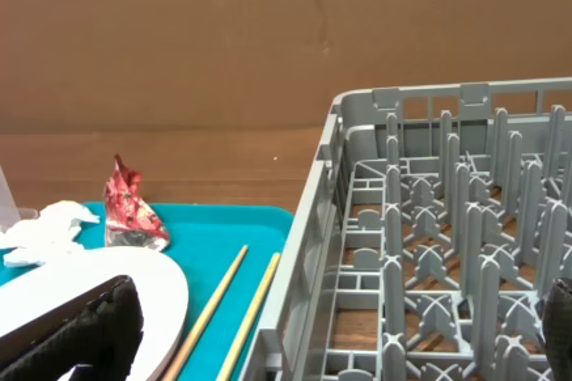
fingertip-to-grey dish rack near (x=418, y=255) lateral offset:
0.061 meters to the right
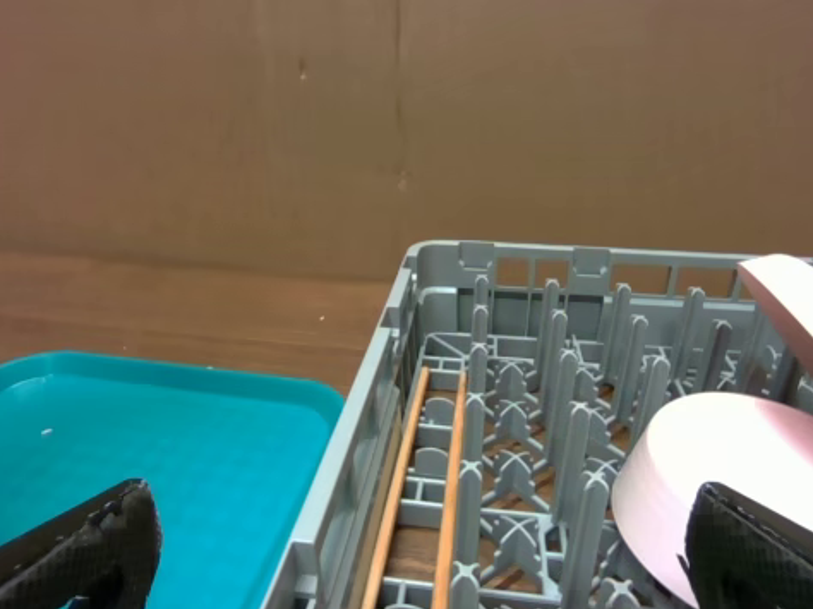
fingertip-to-pink bowl near (x=736, y=440) lateral offset:
0.143 meters to the right
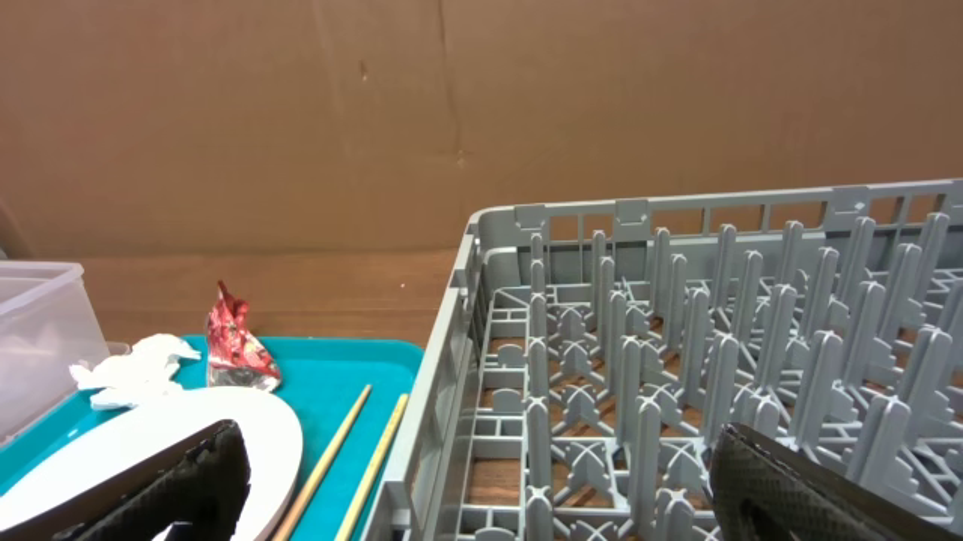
fingertip-to-grey dish rack near (x=837, y=313) lateral offset:
0.279 meters to the right
